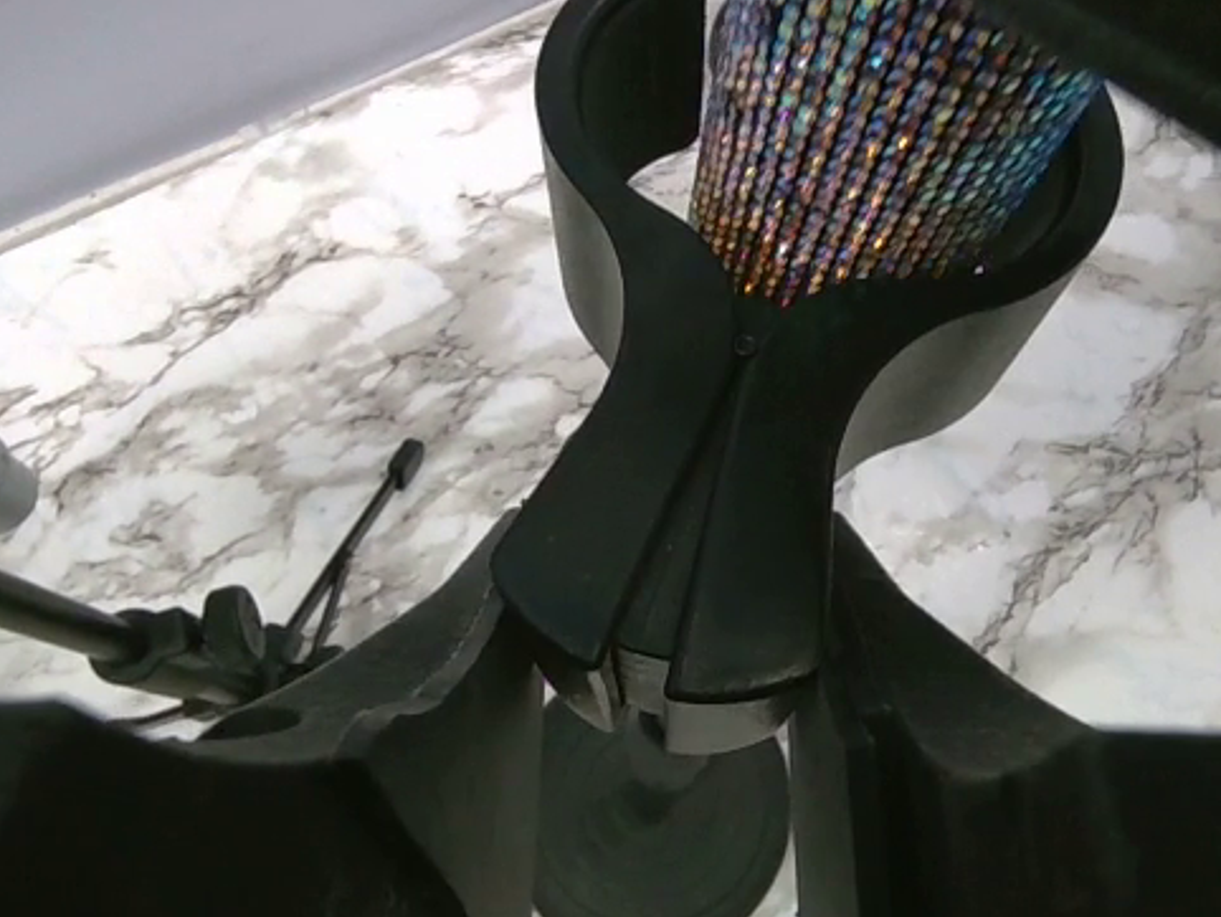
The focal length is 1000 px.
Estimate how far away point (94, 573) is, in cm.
40.1
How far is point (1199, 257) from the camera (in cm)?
51.9
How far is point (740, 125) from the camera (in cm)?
10.6
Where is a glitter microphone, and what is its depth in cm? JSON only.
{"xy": [885, 122], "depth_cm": 9.6}
